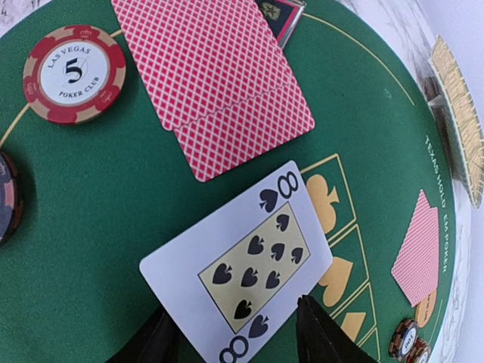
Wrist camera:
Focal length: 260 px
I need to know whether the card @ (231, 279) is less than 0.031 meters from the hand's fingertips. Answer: Yes.
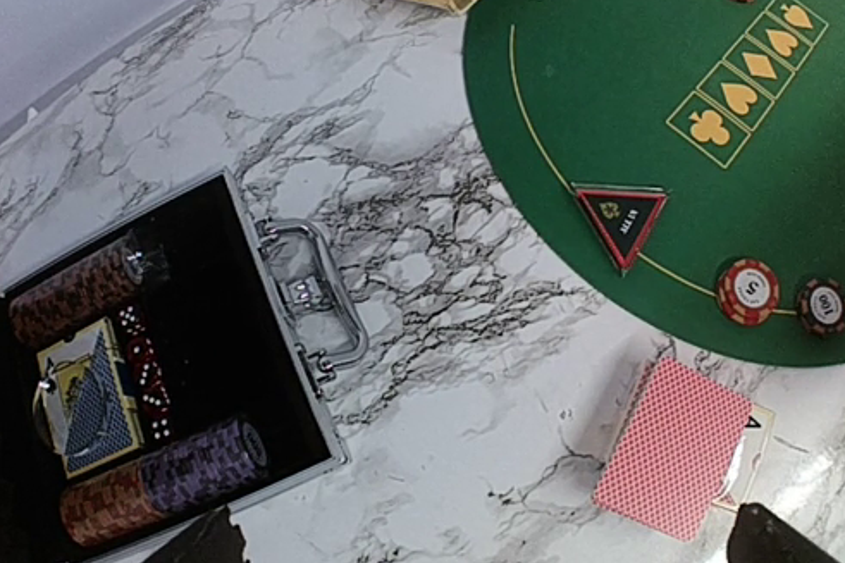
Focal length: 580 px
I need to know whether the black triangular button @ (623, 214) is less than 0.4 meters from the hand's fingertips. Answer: Yes.
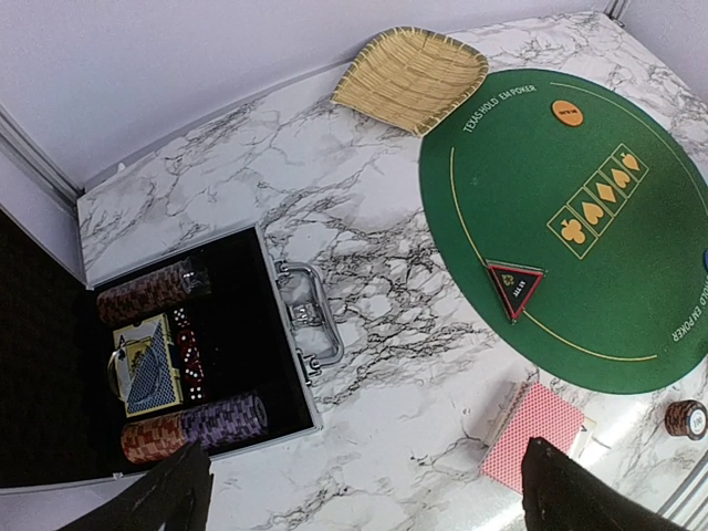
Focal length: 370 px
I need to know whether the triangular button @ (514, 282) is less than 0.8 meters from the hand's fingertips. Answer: Yes.
